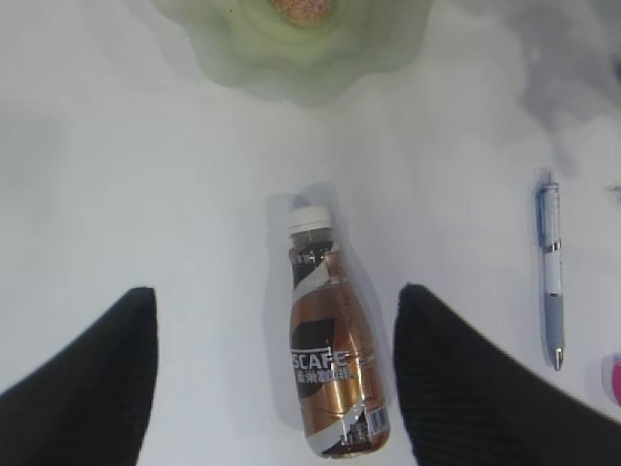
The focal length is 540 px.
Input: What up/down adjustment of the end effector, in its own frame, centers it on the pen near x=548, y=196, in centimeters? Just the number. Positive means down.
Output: 9
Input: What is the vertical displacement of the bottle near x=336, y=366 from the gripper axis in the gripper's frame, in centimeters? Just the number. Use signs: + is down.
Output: 17
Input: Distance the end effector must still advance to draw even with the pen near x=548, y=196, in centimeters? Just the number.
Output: 29
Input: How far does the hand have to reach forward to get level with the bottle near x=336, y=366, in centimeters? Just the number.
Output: 19
